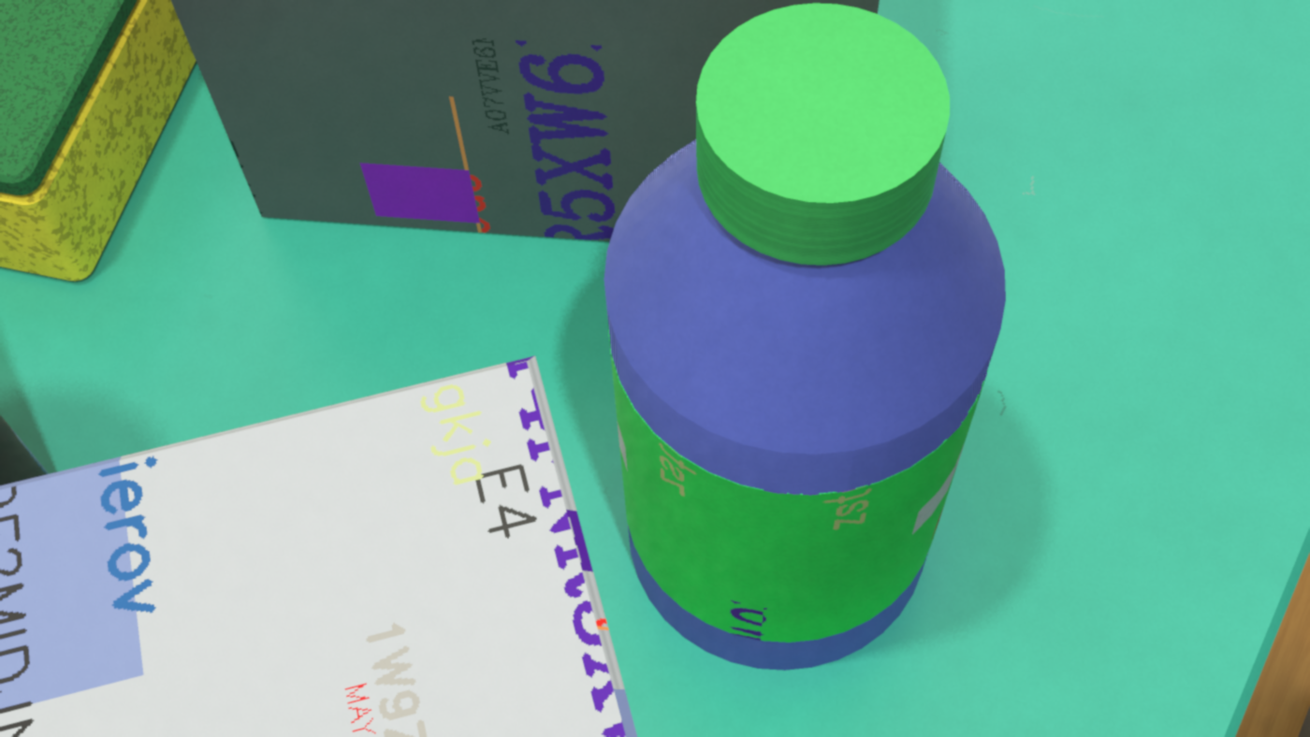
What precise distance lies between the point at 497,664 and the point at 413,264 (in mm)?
224

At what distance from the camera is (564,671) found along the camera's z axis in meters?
0.112

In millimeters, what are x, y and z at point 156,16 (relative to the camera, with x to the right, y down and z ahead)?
(-104, -74, 333)

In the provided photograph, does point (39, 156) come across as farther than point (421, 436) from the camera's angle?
Yes

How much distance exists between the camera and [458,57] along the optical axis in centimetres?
28.3

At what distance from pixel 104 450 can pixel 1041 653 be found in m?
0.182

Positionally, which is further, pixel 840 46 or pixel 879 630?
pixel 879 630

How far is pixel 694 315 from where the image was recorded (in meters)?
0.205

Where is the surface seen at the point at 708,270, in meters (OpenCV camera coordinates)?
(0.007, -0.012, 0.201)

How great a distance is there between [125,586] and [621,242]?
114 millimetres

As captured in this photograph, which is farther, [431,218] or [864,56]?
[431,218]

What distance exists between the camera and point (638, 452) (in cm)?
23.7

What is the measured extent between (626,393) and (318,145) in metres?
0.114

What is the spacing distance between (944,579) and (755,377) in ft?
0.342

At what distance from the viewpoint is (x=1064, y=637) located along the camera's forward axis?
286mm

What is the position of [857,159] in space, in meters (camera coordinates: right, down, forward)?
(0.023, -0.024, 0.184)

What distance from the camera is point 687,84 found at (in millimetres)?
283

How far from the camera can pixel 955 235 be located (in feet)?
0.678

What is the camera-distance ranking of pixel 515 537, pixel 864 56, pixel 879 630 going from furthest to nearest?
pixel 879 630
pixel 864 56
pixel 515 537

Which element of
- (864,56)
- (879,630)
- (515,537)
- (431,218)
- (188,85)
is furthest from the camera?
(188,85)

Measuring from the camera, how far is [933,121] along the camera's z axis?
0.186 meters

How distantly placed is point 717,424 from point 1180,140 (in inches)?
6.93

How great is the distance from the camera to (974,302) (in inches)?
8.29
